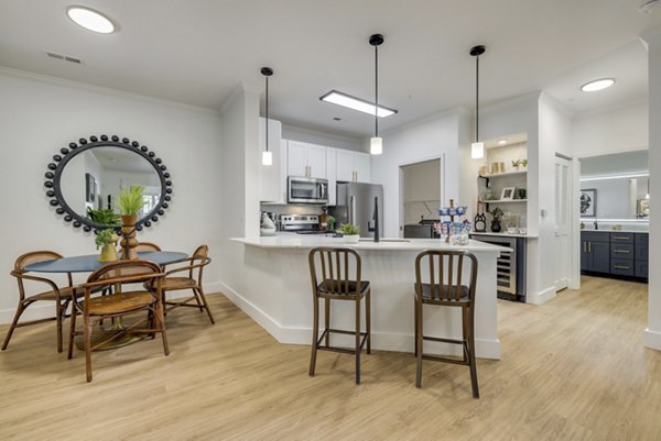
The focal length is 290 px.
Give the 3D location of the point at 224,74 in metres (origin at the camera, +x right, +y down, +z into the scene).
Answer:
(-1.20, -1.65, 3.29)

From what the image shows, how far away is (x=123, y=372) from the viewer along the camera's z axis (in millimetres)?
2217

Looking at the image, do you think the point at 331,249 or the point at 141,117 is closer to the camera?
the point at 331,249

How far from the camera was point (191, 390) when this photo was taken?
78.1 inches

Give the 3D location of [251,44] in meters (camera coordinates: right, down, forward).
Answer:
(-0.73, -1.64, 2.73)

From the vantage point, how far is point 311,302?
8.78 feet

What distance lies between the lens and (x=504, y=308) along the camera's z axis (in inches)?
146

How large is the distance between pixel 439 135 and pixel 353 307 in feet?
10.6

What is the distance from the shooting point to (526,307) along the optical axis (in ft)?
12.3

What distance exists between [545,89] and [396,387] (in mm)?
4013

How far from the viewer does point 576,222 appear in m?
4.70

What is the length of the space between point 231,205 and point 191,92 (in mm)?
1523

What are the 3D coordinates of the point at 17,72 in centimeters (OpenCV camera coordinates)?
(-338, -160, 316)

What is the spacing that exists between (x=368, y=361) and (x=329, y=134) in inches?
170

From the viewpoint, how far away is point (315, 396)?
1.91 meters

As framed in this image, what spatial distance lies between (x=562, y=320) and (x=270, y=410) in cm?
330

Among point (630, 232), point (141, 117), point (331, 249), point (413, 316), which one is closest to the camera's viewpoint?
point (331, 249)

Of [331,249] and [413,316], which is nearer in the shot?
[331,249]

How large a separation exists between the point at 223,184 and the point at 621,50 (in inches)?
191

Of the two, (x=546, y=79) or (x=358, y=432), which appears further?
(x=546, y=79)

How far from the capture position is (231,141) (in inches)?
159

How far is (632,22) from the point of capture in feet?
7.99

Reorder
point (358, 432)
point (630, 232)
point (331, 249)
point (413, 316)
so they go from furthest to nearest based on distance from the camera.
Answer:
point (630, 232) → point (413, 316) → point (331, 249) → point (358, 432)
